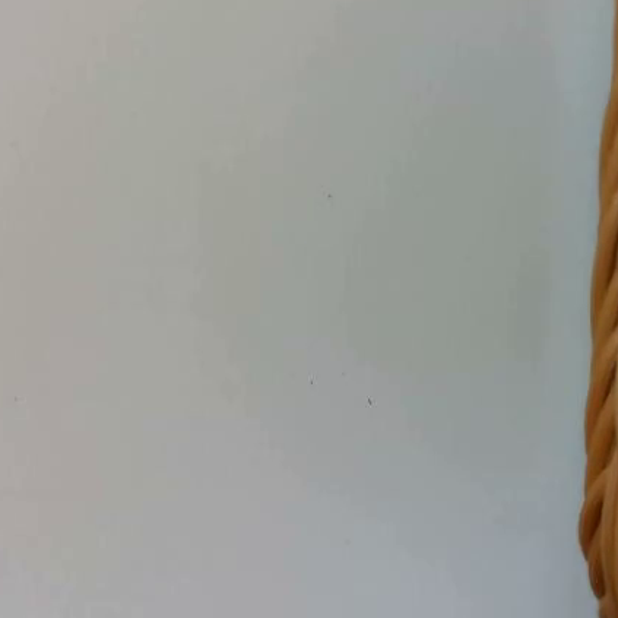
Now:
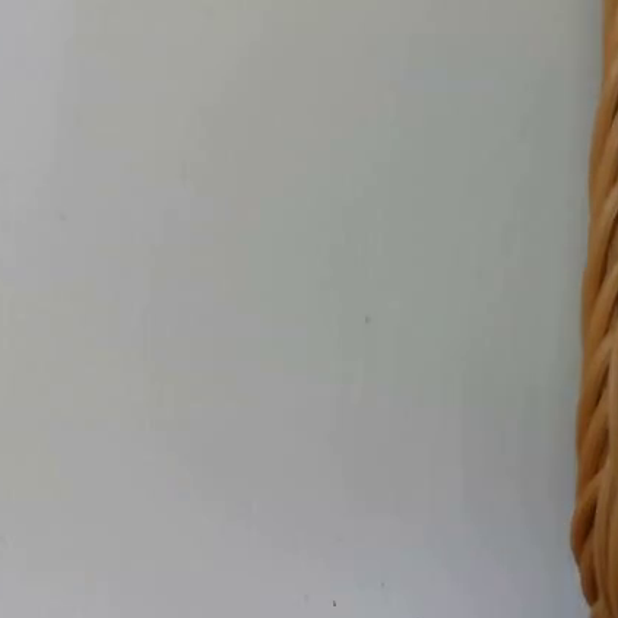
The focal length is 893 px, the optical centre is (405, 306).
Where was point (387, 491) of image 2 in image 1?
[347, 321]
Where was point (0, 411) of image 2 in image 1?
[93, 243]
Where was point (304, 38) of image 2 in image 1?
[285, 14]
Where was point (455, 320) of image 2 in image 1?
[393, 209]
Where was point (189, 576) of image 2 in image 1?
[213, 362]
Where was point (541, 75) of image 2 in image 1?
[451, 44]
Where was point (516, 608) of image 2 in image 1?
[440, 411]
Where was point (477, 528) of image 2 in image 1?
[411, 352]
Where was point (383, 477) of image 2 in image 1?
[344, 311]
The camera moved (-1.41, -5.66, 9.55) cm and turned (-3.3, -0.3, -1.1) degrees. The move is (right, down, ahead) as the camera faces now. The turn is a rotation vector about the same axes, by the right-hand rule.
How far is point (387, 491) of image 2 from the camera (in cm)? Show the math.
Match in image 1: (347, 321)
Lens distortion: small
Without the rotation = (347, 321) rotated by (3.3, 0.3, 1.1) degrees = (352, 268)
Shift in y = 268 - 491 = -223 px
Pixels from centre = 268 - 306 = -38 px
Depth = (focal length · move down - pixels from centre · move ahead) / shift = (893 · (-5.66) - (-38) · 9.55) / (-223) = (-5054.38 - (-362.9)) / (-223) = -4691.48 / (-223) = 21.0 cm
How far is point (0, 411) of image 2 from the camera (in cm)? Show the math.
Match in image 1: (93, 243)
Lens distortion: small
Without the rotation = (93, 243) rotated by (3.3, 0.3, 1.1) degrees = (98, 185)
Shift in y = 185 - 411 = -226 px
Pixels from centre = 185 - 306 = -121 px
Depth = (focal length · move down - pixels from centre · move ahead) / shift = (893 · (-5.66) - (-121) · 9.55) / (-226) = (-5054.38 - (-1155.55)) / (-226) = -3898.83 / (-226) = 17.3 cm
